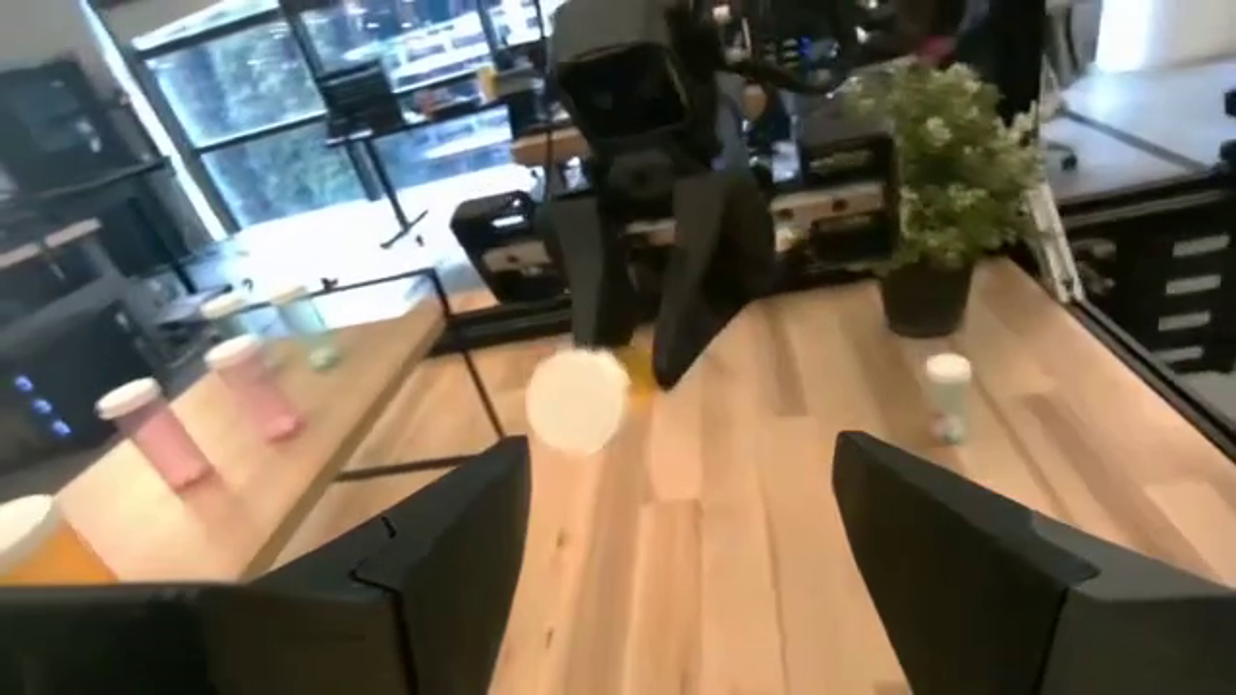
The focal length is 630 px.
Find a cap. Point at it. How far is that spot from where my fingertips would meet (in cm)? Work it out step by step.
Where the fingertips would meet: at (682, 463), depth ≈ 11.0 cm
Cap: at (576, 396), depth ≈ 15.7 cm
Forward = object depth − fingertip depth = 15.7 − 11.0 = 4.7 cm
Right of the fingertips ≈ -2.2 cm
Down from the fingertips ≈ -0.8 cm
Distance = √(forward² + right² + down²) = √(4.7² + (-2.2)² + (-0.8)²) = 5.3 cm
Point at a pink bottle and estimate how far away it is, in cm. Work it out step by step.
Location: (136, 406)
Opposite edges: (117, 388), (203, 476)
Size in the image = √((203 − 117)² + (476 − 388)²) = 123 px
Real size ≈ 6.5 cm
Depth = focal length × real size ÷ size in the image = 630 × 6.5 ÷ 123 = 33.3 cm
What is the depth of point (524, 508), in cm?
10.1
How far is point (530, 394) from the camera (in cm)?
15.9
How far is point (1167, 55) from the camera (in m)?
3.570
